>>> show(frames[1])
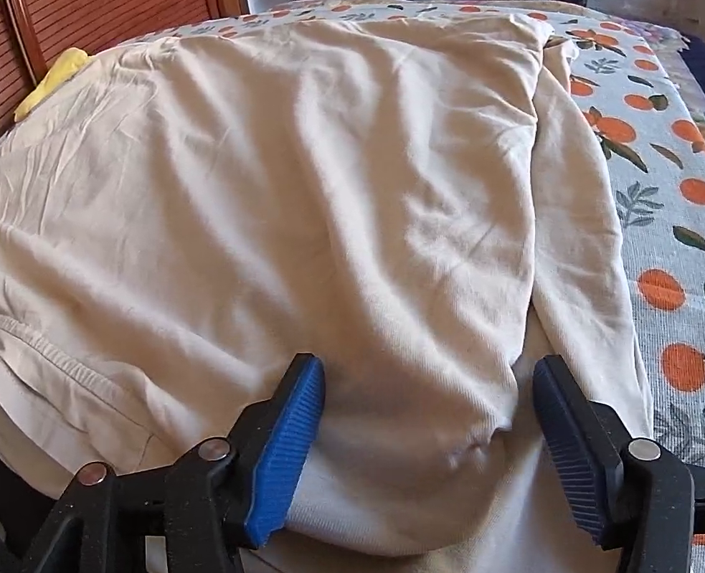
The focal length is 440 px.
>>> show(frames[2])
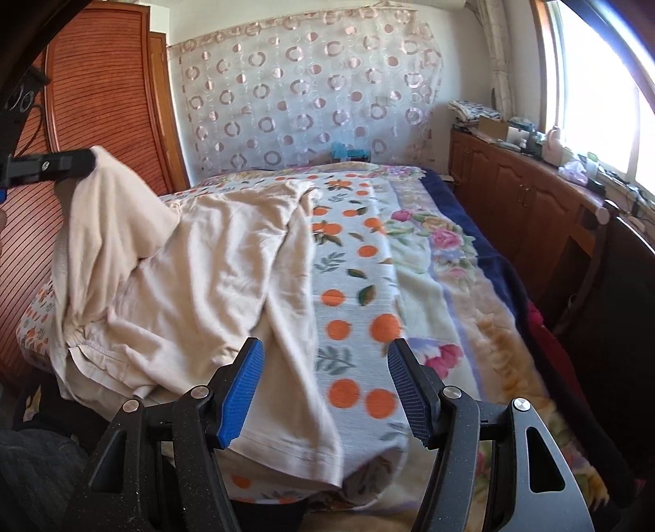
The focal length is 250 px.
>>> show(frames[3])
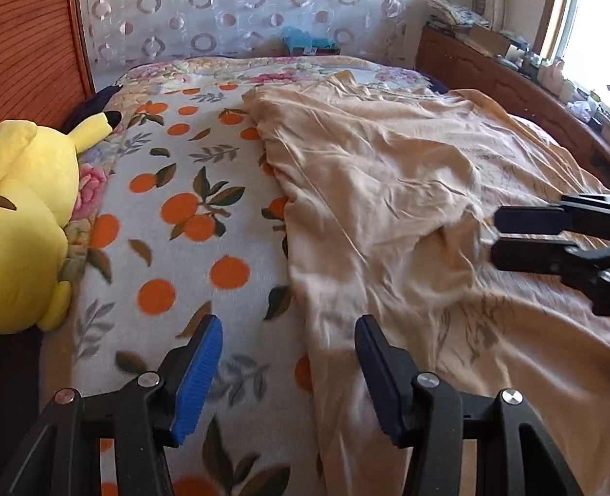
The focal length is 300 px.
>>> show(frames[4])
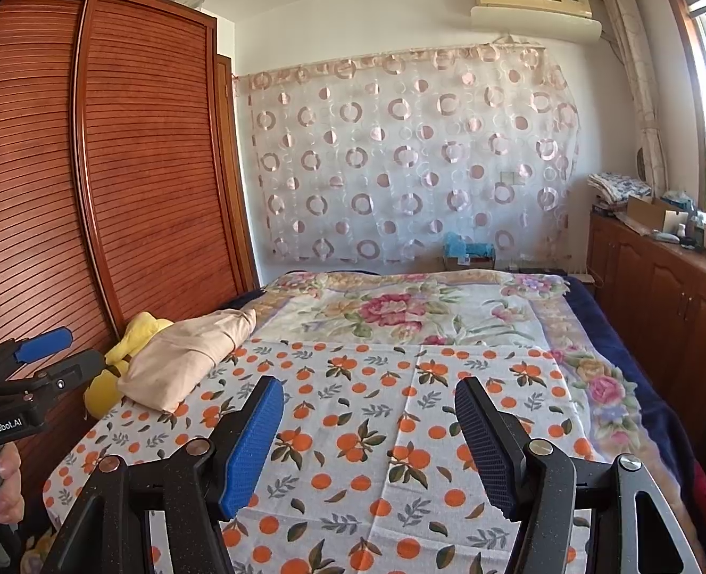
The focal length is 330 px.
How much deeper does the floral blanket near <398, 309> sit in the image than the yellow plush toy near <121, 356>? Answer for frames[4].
52.2 centimetres
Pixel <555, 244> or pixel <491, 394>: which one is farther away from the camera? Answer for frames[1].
Pixel <555, 244>
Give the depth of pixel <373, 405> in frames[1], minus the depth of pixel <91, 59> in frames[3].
-114.2 centimetres
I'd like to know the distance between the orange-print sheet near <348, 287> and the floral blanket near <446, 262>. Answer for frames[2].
57.6 centimetres
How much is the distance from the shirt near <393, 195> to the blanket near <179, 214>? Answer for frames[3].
13.7 centimetres
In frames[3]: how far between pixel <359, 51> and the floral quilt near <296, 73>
108.7 centimetres
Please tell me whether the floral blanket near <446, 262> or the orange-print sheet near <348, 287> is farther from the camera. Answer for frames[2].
The floral blanket
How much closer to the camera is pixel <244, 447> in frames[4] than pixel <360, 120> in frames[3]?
14.6 centimetres
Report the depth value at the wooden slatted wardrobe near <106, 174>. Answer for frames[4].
75.1 centimetres
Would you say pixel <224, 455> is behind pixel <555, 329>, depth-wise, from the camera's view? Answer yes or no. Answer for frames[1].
No
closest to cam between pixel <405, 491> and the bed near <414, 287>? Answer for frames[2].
Pixel <405, 491>
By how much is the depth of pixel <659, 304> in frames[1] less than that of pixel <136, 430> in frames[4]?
21.5 centimetres
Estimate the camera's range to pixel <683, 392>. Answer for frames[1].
12.2 centimetres
